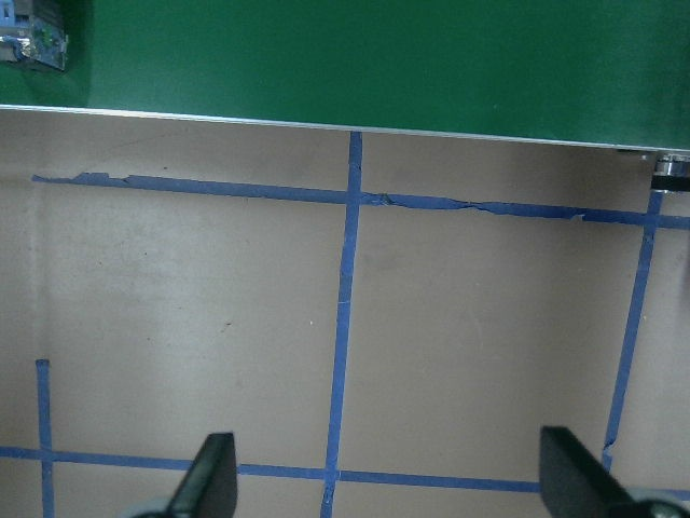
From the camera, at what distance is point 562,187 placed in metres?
0.393

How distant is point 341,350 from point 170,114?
222mm

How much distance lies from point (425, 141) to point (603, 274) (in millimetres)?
181

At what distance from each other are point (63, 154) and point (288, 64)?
20.4 centimetres

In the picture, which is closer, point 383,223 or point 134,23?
point 134,23

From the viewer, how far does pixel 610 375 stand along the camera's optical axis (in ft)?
1.384

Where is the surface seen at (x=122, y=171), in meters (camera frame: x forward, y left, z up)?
(0.389, 0.175, 0.068)

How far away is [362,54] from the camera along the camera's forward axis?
306 mm

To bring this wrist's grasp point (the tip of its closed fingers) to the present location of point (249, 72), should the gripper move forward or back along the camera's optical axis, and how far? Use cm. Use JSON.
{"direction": "forward", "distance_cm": 14.7}

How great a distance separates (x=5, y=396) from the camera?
1.386 feet

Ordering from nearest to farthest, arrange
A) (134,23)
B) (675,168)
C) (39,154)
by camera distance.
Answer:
1. (134,23)
2. (675,168)
3. (39,154)

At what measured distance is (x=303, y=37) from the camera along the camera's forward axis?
0.305 meters

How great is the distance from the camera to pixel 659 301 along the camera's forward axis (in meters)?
0.411

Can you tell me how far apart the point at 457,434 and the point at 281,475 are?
15.7cm

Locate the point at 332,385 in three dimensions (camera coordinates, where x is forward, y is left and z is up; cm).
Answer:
(42.2, 1.2, -10.7)

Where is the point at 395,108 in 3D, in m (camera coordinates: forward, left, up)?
(0.310, -0.030, 0.093)

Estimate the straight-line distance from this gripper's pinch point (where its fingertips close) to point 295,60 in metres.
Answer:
0.235

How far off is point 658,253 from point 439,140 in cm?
20.0

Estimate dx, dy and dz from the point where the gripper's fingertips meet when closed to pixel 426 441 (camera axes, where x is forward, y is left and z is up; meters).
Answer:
(0.272, -0.056, -0.100)

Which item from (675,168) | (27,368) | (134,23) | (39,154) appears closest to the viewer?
(134,23)

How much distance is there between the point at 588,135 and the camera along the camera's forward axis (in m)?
0.312

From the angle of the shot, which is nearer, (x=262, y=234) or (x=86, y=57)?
(x=86, y=57)

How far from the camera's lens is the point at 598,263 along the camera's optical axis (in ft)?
1.327

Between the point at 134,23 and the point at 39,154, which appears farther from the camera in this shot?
the point at 39,154

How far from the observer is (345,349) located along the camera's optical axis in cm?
41.7

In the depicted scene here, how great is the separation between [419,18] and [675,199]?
0.254 m

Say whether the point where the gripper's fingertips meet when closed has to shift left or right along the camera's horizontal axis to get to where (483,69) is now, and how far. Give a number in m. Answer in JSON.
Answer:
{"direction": "right", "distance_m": 0.072}
